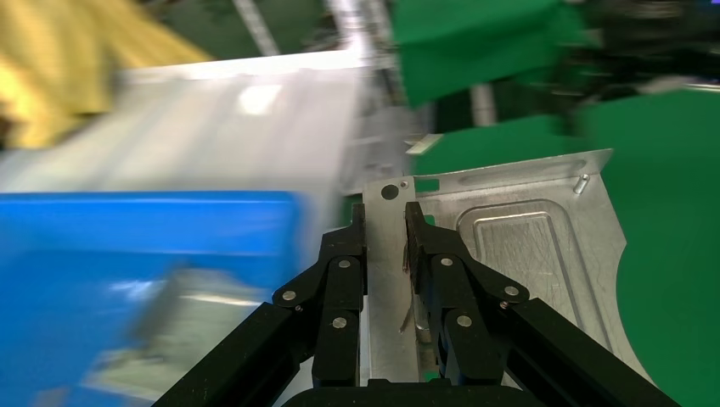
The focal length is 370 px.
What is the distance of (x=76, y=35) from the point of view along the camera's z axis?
0.633 meters

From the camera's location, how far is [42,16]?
1.963ft

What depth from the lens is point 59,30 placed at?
0.613 meters

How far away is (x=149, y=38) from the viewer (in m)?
0.722

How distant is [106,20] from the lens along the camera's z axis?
2.229 feet
